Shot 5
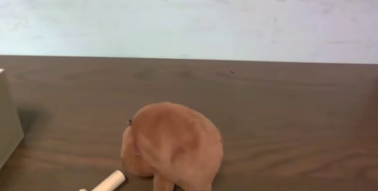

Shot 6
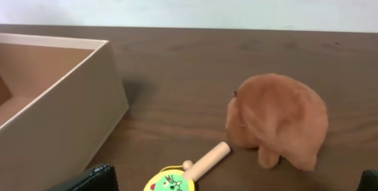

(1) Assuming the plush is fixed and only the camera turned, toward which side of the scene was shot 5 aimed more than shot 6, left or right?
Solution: right
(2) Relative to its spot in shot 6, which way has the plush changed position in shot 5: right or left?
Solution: left
